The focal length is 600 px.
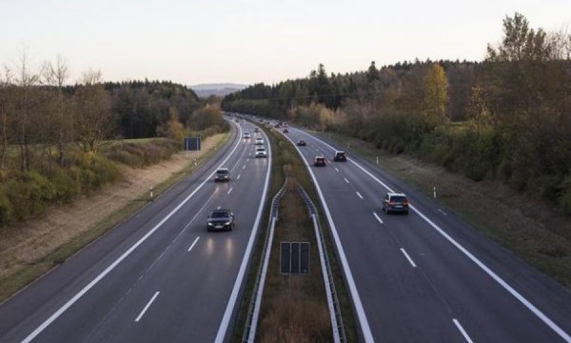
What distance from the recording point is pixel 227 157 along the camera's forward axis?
79.2 meters

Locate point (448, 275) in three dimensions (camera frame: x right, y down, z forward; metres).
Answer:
(5.84, 3.71, 21.53)

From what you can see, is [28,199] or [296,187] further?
[296,187]

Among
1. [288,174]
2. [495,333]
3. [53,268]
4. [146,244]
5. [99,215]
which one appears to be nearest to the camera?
[495,333]

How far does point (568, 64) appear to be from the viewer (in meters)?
36.5

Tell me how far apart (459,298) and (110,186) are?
33423 mm

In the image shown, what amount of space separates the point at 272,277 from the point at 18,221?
1586 cm

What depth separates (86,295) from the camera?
1980 cm

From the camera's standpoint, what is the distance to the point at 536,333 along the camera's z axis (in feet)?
51.0

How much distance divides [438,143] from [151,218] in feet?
110

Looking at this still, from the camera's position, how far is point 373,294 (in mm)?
19312

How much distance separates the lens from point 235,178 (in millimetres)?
55562

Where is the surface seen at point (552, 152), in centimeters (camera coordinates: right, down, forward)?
(1444, -101, 3262)

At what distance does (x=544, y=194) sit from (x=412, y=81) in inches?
1740

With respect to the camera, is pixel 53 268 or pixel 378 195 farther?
pixel 378 195

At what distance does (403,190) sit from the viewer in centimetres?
4434

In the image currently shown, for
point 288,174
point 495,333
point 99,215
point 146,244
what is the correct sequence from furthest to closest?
point 288,174, point 99,215, point 146,244, point 495,333

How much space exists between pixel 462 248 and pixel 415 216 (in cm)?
843

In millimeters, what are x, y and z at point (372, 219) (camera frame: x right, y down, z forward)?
(4817, 2645, 33281)

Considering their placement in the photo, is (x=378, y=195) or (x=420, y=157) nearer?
(x=378, y=195)

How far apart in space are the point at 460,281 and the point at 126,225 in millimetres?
19274

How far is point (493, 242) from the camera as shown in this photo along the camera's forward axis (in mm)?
26656

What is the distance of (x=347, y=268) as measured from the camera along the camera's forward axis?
74.5ft
